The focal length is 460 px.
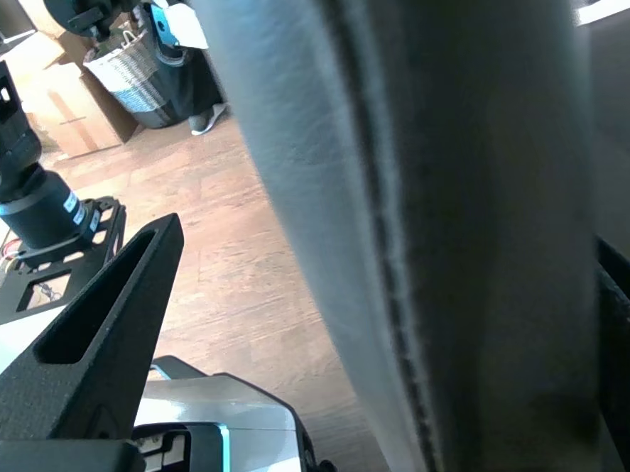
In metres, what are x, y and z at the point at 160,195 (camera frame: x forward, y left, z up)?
(1.590, 0.536, 0.140)

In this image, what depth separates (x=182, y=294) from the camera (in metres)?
1.166

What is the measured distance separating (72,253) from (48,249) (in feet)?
0.094

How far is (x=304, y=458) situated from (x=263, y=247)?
703 millimetres

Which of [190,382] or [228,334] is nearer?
[190,382]

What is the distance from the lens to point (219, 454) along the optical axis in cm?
59.2

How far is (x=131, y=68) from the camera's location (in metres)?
1.840

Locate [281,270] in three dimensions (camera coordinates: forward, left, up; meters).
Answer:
(1.125, 0.082, -0.084)

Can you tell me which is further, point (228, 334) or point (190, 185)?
point (190, 185)

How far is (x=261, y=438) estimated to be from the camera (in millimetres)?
586

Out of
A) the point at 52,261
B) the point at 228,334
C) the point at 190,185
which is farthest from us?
the point at 190,185

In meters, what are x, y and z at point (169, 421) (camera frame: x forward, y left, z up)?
(0.637, 0.204, -0.260)

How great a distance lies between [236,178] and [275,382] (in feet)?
2.632

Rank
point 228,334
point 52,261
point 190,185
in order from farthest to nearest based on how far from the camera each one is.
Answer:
point 190,185
point 228,334
point 52,261

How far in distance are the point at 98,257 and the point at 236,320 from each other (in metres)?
0.497

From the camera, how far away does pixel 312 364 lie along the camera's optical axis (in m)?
0.897

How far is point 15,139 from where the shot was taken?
1.773 feet

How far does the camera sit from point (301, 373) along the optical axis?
0.890 metres

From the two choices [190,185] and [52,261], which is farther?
[190,185]

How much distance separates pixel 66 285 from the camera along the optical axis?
54.9cm

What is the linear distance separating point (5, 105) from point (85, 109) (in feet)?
5.284

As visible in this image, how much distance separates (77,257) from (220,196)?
2.863 feet

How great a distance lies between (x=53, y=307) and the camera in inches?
20.37
